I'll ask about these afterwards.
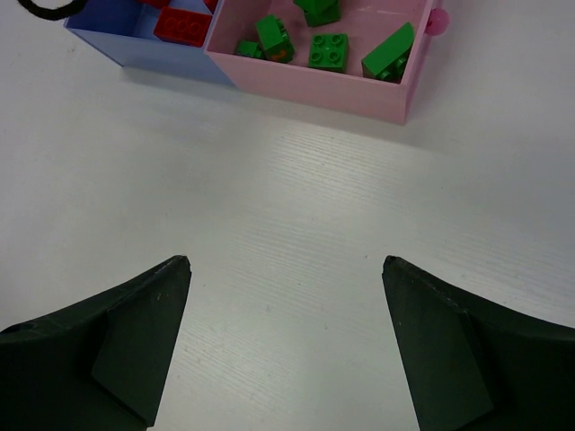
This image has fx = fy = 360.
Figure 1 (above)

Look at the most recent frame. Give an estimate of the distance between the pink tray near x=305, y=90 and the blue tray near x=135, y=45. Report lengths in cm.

17.0 centimeters

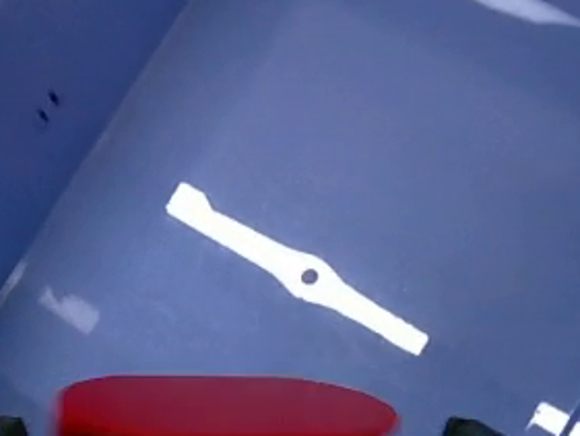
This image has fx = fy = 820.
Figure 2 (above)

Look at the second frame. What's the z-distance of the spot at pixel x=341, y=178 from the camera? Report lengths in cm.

23.9 centimeters

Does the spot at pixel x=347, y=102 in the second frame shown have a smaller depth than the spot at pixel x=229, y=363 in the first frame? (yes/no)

Yes

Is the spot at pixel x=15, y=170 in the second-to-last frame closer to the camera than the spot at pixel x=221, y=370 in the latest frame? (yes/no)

No

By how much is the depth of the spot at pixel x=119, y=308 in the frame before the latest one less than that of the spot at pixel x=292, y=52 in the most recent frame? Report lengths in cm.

16.1 centimeters

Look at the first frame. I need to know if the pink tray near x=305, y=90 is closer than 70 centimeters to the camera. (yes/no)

Yes

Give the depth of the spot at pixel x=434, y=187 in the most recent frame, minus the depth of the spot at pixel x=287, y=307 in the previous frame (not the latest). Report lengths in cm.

-7.5 centimeters

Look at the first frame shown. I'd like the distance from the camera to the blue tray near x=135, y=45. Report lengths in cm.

32.9 centimeters

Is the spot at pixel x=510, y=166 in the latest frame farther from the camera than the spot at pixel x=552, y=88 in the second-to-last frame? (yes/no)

No

